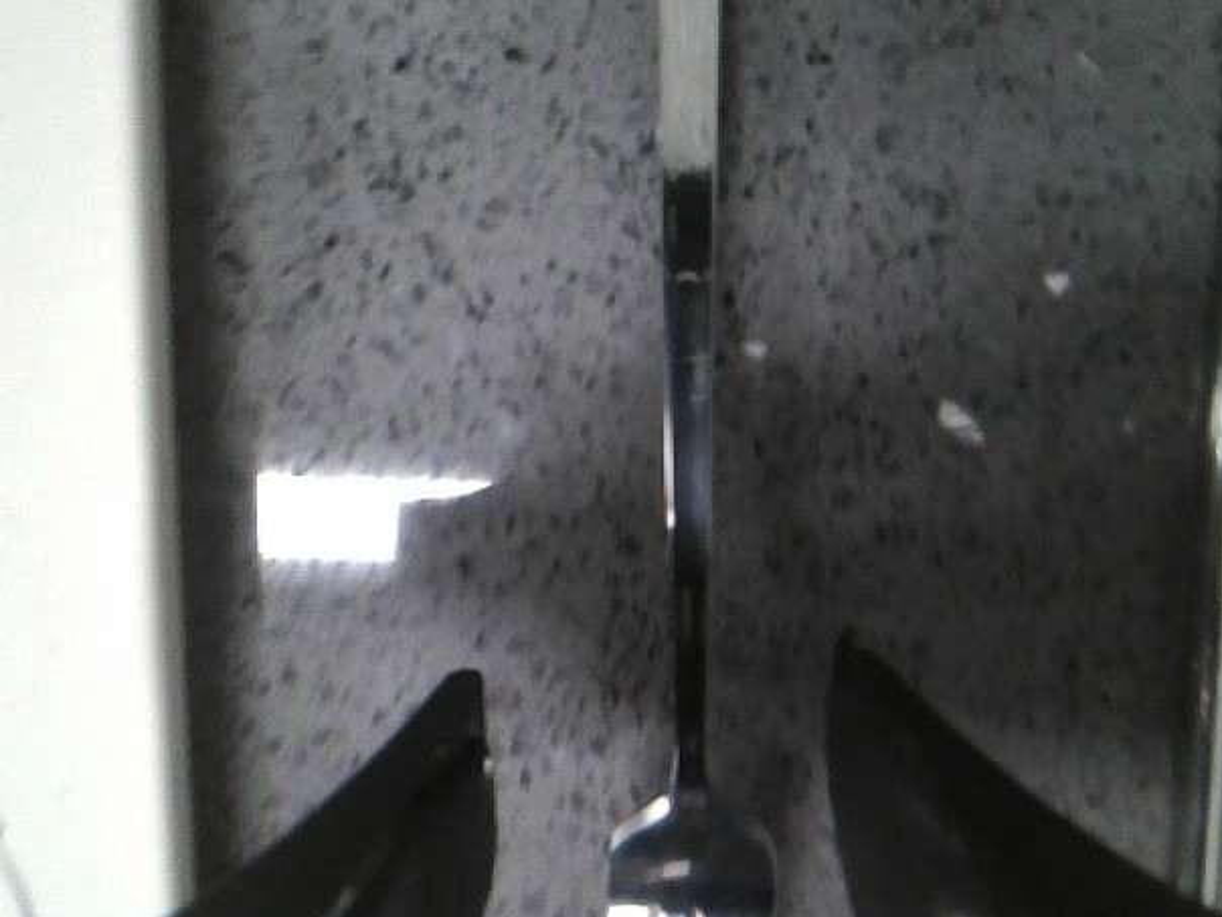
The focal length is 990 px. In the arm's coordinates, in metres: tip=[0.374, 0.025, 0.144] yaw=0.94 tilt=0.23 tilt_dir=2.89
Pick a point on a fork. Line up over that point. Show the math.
Fork: at (688, 610)
Where the gripper would land: (681, 650)
Gap right in the image ≈ 0.001 m
Gap up in the image ≈ 0.006 m
Image right, in the arm's axes = (cos(yaw), sin(yaw)) = (cos(0.94), sin(0.94)) = (0.590, 0.808)
Image up, in the arm's axes = (-sin(yaw), cos(yaw)) = (-0.808, 0.590)
Move = gap right × image right + gap up × image up = 0.001 × (0.590, 0.808) + 0.006 × (-0.808, 0.590) = (-0.004, 0.004) m
Goal = tip + move = (0.374, 0.025) + (-0.004, 0.004) = (0.370, 0.029) m
Distance to move = √((-0.004)² + 0.004²) = 0.006 m
Already lined up (within 0.02 m)? 0.006 < 0.02, so yes
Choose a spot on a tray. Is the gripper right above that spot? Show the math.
Tray: at (71, 405)
Where the gripper would land: (681, 650)
Gap right in the image ≈ -0.089 m
Gap up in the image ≈ 0.037 m
Image right, in the arm's axes = (cos(yaw), sin(yaw)) = (cos(0.94), sin(0.94)) = (0.590, 0.808)
Image up, in the arm's axes = (-sin(yaw), cos(yaw)) = (-0.808, 0.590)
Move = gap right × image right + gap up × image up = -0.089 × (0.590, 0.808) + 0.037 × (-0.808, 0.590) = (-0.082, -0.050) m
Goal = tip + move = (0.374, 0.025) + (-0.082, -0.050) = (0.292, -0.025) m
Distance to move = √((-0.082)² + (-0.050)²) = 0.096 m
Lined up (within 0.02 m)? 0.096 ≥ 0.02, so no
